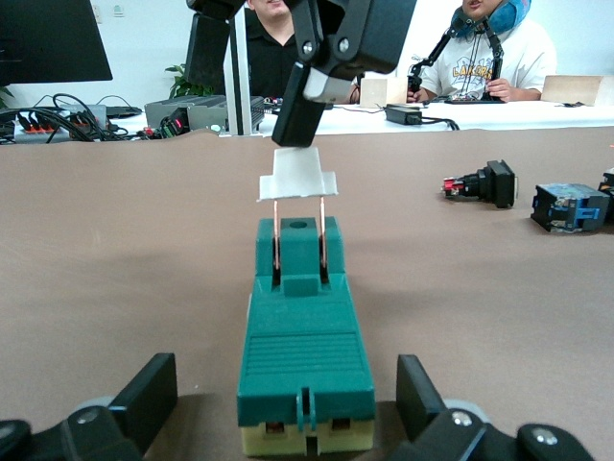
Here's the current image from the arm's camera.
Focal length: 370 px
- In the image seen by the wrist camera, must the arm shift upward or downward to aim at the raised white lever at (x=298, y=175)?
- I'd say up.
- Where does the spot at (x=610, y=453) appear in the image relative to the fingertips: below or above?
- The spot at (x=610, y=453) appears below the fingertips in the image.
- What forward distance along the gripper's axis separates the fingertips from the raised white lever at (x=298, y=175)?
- About 45 mm along the axis.
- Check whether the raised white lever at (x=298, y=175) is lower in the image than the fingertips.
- No.
